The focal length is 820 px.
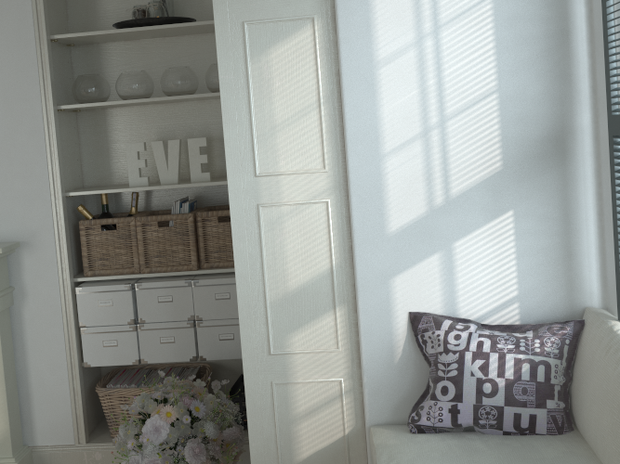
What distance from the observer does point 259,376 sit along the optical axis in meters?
2.83

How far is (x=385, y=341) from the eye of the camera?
2757 mm

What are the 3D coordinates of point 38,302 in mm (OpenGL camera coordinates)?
(-1275, -334, -3842)

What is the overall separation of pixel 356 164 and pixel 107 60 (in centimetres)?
191

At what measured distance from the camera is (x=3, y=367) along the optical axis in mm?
3734

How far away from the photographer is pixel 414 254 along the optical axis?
8.90 feet

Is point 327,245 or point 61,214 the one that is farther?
point 61,214

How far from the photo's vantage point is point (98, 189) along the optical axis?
152 inches

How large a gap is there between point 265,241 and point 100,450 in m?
1.73

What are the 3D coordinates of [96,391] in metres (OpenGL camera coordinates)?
(-1.01, -0.75, -3.91)

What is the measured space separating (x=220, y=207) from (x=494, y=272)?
173cm

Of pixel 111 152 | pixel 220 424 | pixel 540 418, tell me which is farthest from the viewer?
pixel 111 152

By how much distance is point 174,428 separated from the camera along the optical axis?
325 cm

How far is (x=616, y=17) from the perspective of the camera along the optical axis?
2463mm

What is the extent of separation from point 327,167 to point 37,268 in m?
1.77

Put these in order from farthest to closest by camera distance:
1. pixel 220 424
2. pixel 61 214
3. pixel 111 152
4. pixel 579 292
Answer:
pixel 111 152 → pixel 61 214 → pixel 220 424 → pixel 579 292

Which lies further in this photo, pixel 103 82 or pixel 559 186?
pixel 103 82

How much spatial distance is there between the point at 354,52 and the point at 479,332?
3.19 ft

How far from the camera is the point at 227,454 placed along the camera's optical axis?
10.9 feet

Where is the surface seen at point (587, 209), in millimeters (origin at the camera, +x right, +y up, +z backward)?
(880, 74, -2669)

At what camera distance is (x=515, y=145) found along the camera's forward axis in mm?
2652

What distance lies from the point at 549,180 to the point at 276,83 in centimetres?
93

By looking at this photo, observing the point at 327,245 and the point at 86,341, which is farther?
the point at 86,341
